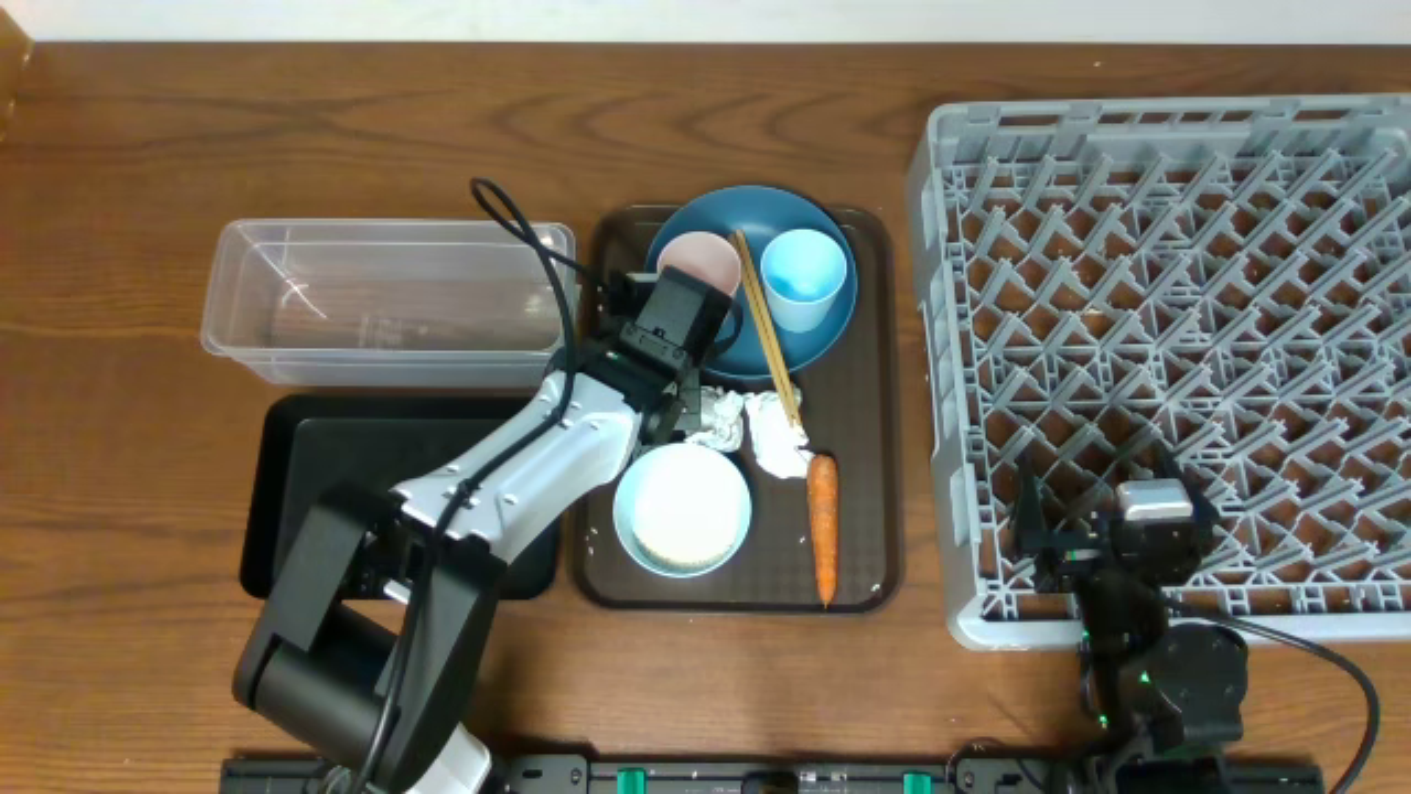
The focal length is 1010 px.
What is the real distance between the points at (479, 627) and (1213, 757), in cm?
49.5
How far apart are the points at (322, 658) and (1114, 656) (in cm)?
49.9
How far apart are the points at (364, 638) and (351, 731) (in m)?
0.043
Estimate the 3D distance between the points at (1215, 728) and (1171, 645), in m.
0.050
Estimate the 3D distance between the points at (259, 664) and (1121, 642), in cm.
52.9
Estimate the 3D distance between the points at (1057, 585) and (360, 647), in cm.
49.4
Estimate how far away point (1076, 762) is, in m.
0.712
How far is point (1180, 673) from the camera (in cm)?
59.1
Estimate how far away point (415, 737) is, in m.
0.446
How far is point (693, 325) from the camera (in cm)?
70.1
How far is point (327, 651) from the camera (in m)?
0.462
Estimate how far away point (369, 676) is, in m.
0.458
